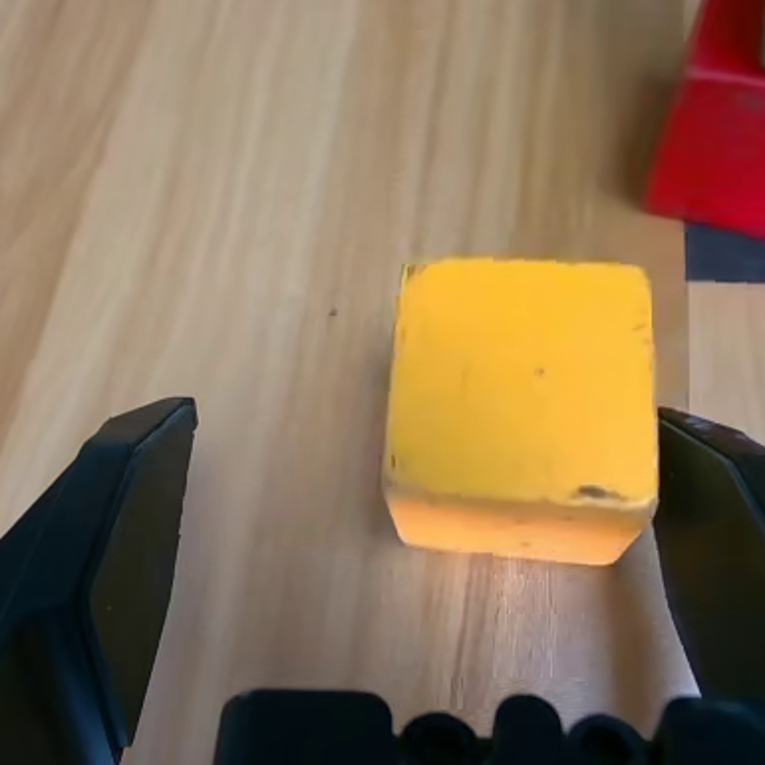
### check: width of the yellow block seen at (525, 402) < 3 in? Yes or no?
Yes.

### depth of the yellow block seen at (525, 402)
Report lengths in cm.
Its depth is about 11.6 cm.

